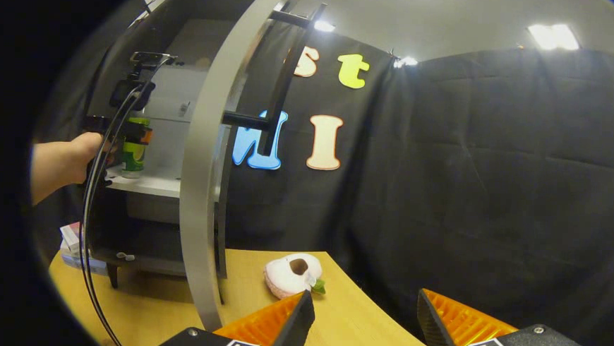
Is the spot at pixel (243, 147) further away from the camera than the spot at pixel (528, 92)? Format: JSON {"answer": true}
What distance separates the spot at pixel (440, 248) from the camera (cm)? Format: JSON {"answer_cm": 64.1}
I want to know how far the spot at pixel (464, 152) is from the spot at pixel (337, 100). [cm] Format: JSON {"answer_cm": 63.6}
Ranking the spot at pixel (337, 100) and the spot at pixel (464, 152) by distance from the camera, which comes out farther? Format: JSON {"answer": "spot at pixel (337, 100)"}
Report the depth value at the spot at pixel (281, 32). [cm] Format: JSON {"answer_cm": 92.1}
